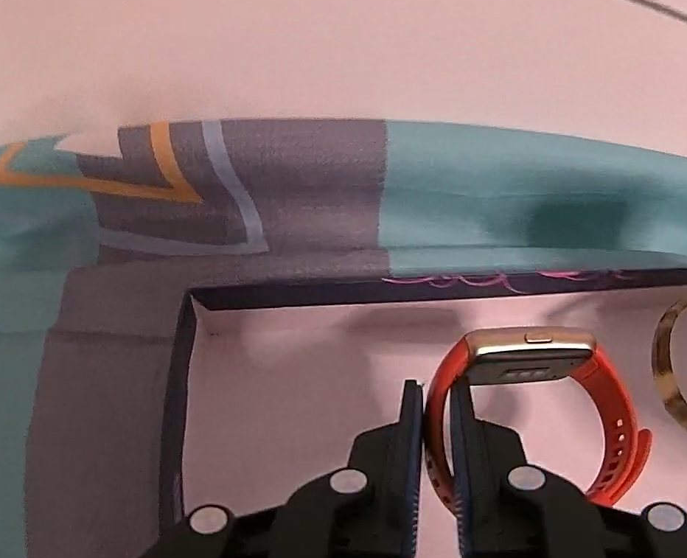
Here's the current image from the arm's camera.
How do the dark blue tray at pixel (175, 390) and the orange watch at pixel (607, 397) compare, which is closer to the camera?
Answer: orange watch
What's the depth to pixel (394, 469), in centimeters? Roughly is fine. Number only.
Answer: 8
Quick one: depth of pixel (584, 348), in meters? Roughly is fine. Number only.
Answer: 0.11
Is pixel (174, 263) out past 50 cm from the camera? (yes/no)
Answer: no
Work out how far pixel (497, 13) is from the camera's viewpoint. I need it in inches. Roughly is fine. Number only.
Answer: 7
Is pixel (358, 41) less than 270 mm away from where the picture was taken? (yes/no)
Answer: yes
